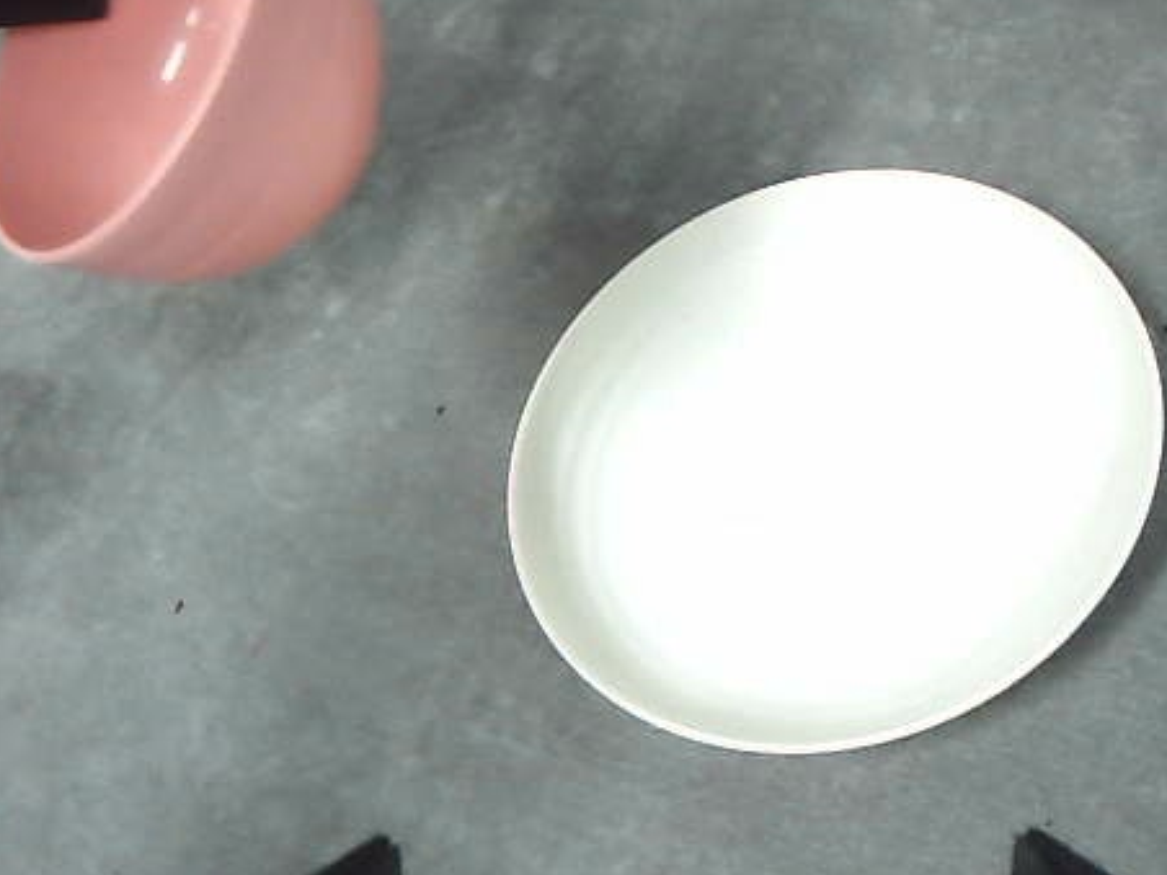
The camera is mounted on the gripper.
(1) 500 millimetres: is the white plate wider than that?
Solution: no
